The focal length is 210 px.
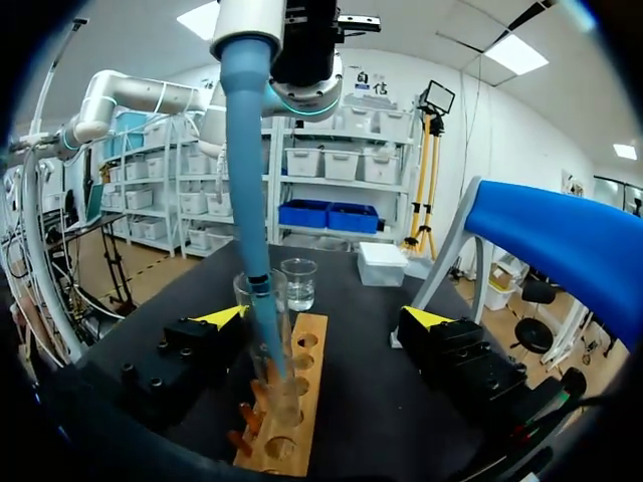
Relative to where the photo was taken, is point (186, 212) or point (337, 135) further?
point (186, 212)

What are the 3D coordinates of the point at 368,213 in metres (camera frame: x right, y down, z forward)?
(0.421, -0.215, 2.078)

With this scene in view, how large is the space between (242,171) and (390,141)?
1609 millimetres

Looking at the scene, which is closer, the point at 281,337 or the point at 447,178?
the point at 281,337

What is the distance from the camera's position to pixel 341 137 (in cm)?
168.3

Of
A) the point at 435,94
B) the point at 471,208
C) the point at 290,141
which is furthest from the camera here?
the point at 290,141

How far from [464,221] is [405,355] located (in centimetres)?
21.4

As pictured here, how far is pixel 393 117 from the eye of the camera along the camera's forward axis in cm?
151.4

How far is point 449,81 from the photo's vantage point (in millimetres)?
1744

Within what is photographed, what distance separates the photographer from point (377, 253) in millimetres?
510

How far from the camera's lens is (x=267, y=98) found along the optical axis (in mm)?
278

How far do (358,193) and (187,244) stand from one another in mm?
2127

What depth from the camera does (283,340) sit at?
85 millimetres

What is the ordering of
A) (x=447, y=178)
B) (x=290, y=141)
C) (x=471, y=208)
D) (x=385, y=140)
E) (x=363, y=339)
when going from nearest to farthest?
(x=471, y=208) → (x=363, y=339) → (x=385, y=140) → (x=290, y=141) → (x=447, y=178)

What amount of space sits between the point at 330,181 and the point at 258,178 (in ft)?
5.499

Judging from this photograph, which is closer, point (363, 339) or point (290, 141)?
point (363, 339)

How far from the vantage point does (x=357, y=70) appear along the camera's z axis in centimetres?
185.3

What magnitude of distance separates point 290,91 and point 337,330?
1.177ft

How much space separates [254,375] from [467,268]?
2955 millimetres

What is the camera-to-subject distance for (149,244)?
2128mm

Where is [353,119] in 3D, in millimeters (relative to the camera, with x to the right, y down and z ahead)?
(229, -965, 1586)

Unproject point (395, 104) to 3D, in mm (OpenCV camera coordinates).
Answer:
(760, -1423, 1916)

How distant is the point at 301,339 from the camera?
0.205m
